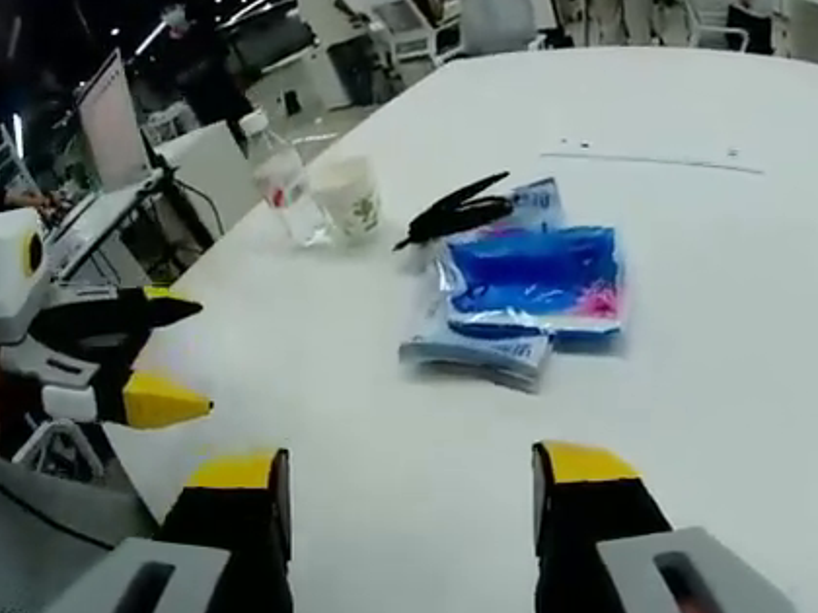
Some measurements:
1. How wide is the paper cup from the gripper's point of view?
6.1 cm
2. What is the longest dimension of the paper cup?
9.1 cm
